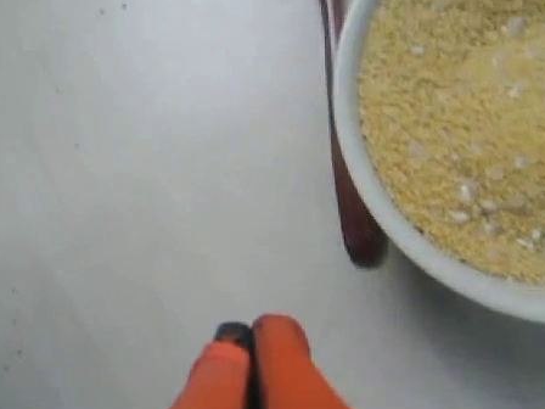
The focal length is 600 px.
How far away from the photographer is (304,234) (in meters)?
0.228

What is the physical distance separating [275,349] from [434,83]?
113 millimetres

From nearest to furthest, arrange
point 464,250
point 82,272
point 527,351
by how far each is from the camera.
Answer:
point 464,250 → point 527,351 → point 82,272

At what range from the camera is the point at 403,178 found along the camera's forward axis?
176 millimetres

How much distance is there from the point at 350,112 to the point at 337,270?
0.070 meters

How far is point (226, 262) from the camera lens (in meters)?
0.230

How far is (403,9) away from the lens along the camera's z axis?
0.607 feet

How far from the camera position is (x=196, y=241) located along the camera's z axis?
23.2cm

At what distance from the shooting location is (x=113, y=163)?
0.240 metres

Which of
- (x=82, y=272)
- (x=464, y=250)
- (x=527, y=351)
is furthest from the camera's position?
(x=82, y=272)

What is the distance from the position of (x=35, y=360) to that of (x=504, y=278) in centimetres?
17.5

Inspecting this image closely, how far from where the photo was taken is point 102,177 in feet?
0.786

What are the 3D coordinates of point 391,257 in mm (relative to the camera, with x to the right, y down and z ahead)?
(44, 20, 223)

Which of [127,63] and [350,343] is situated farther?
[127,63]

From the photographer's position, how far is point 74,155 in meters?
0.242

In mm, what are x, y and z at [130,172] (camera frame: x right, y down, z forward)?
(-57, -13, 239)

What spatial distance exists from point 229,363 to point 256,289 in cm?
13.1

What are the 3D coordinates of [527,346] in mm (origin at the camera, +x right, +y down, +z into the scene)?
(89, 50, 215)

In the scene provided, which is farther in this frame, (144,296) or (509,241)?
(144,296)

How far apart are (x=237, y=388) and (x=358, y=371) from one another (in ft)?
0.459

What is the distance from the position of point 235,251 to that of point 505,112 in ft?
0.350

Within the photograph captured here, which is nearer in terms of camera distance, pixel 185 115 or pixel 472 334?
pixel 472 334

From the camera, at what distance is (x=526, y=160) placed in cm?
17.3
